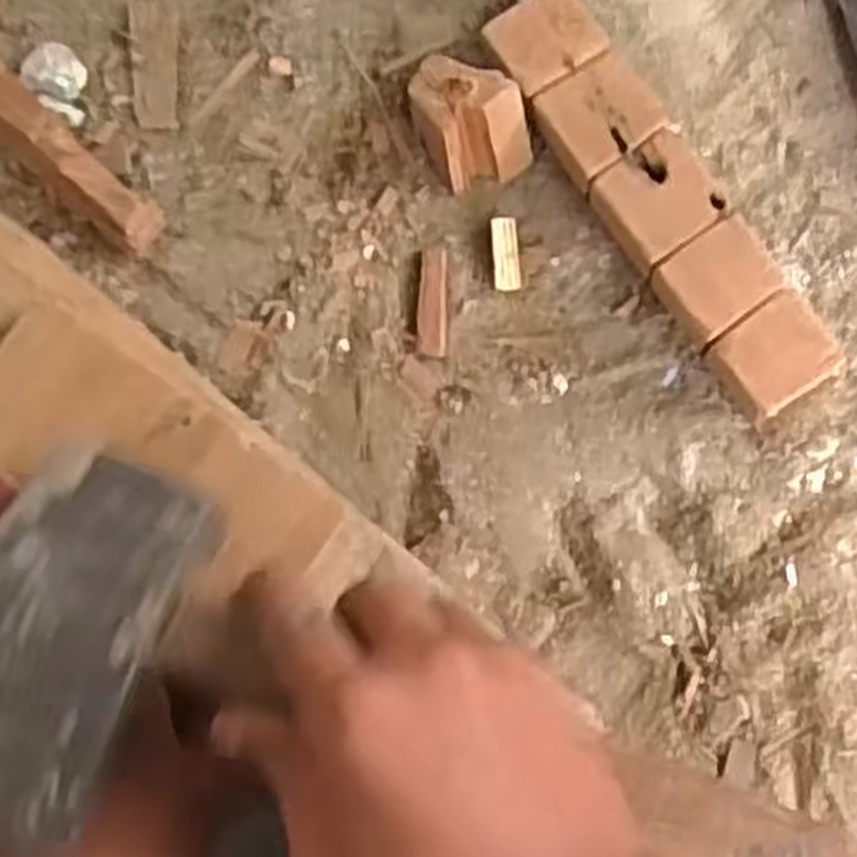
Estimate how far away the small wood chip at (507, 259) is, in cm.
45.7
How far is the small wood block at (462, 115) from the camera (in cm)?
43.8
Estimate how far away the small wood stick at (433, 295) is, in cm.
45.5
